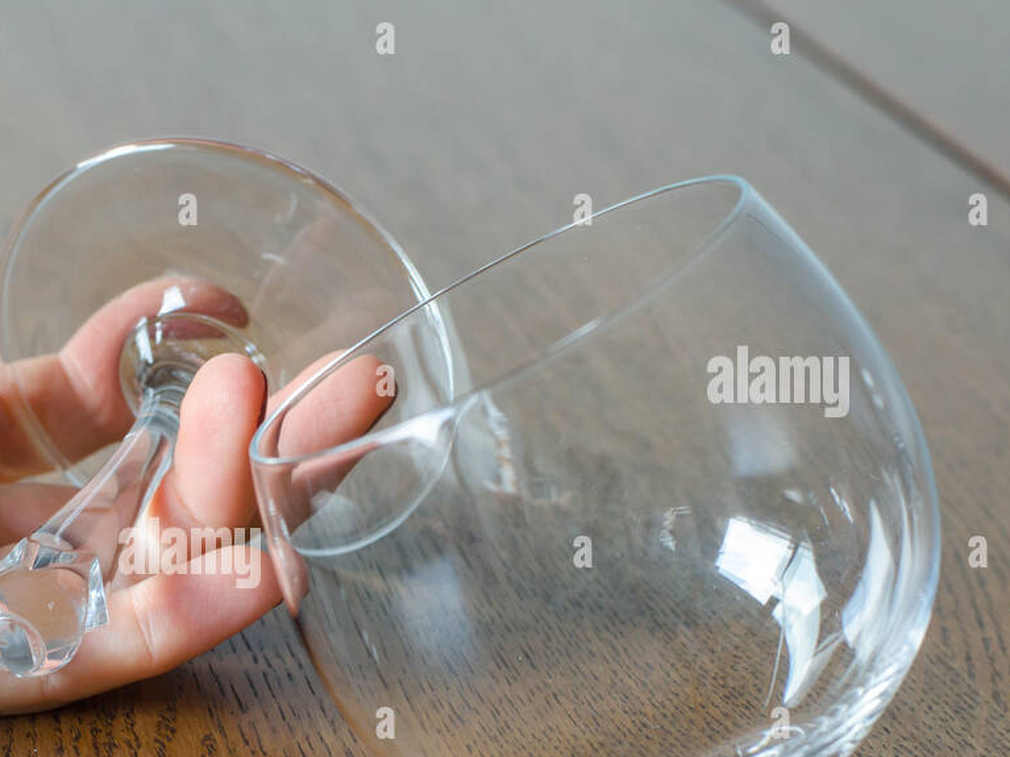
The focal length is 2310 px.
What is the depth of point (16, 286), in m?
0.497
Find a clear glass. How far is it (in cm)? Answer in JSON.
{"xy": [615, 532], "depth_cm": 35.8}
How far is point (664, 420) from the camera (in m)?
0.348
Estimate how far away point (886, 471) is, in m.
0.347
